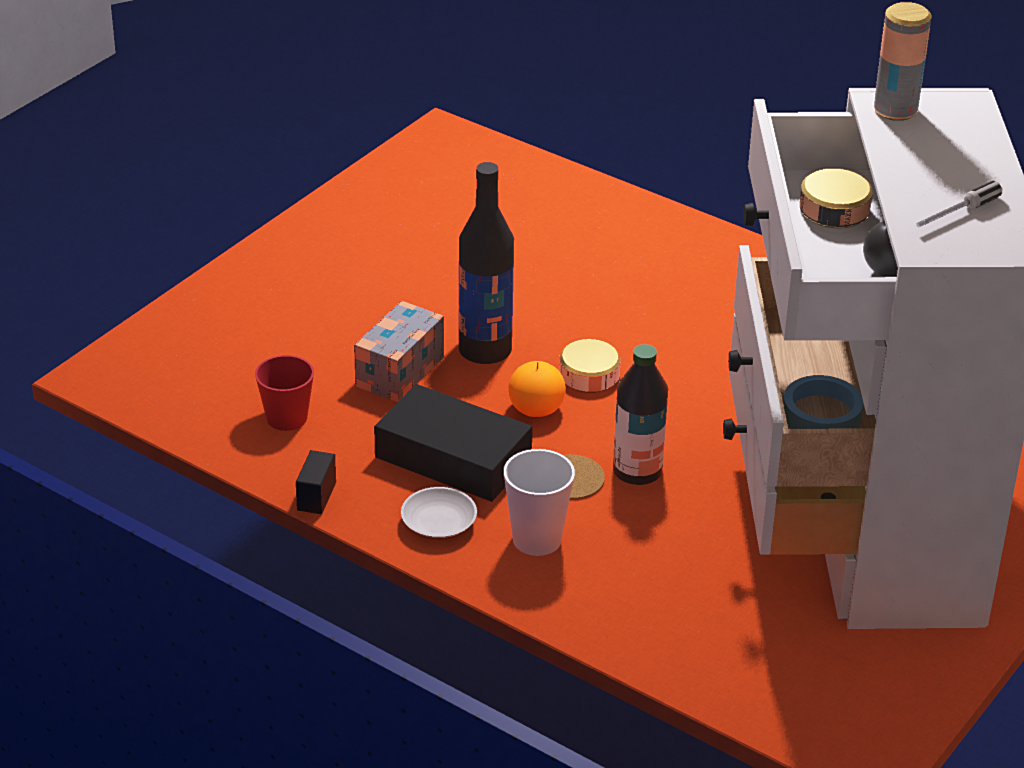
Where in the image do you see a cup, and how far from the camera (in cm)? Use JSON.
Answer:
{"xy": [285, 390], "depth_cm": 310.7}

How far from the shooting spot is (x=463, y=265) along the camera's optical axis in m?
3.21

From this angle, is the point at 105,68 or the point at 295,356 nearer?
the point at 295,356

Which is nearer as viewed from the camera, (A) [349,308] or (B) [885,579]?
(B) [885,579]

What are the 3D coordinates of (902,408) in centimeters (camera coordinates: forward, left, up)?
(266.5, -44.4, -2.8)

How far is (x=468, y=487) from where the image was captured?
3.06 m

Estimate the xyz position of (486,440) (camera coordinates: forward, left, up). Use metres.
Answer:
(3.067, 0.033, -0.074)

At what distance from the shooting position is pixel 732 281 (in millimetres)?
3458

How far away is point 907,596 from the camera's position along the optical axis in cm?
284.4

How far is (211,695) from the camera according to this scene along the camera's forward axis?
9.359 ft

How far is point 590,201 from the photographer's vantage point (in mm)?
3622

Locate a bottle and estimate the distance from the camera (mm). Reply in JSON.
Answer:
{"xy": [486, 275], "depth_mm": 3195}

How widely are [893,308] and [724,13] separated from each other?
3525mm

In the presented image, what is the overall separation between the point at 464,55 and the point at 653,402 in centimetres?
293.5

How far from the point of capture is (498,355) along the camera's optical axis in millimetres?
3285

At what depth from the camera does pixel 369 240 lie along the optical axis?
352.7 centimetres

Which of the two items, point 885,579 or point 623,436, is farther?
point 623,436

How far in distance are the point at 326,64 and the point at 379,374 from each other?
2.68 metres

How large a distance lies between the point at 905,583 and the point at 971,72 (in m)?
3.18
